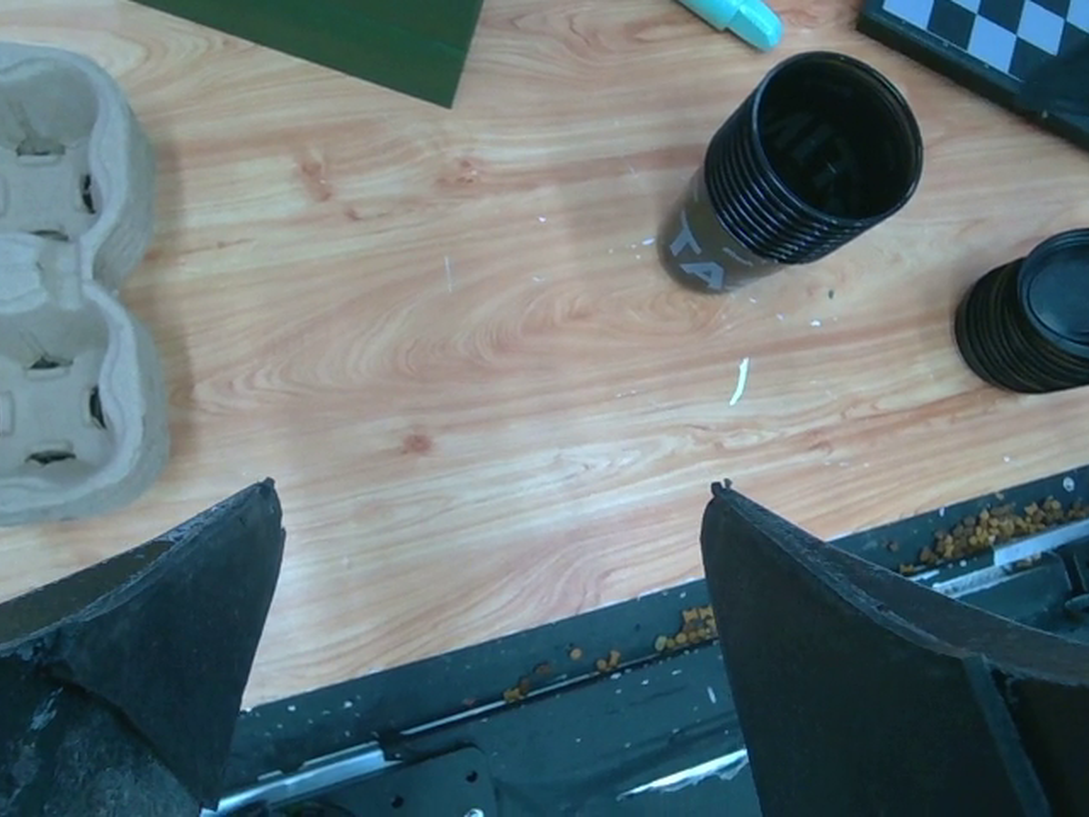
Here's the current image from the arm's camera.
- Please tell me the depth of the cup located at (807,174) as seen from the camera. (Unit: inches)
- Estimated at 15.6 inches.
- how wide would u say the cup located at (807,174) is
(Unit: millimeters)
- Roughly 82 millimeters.
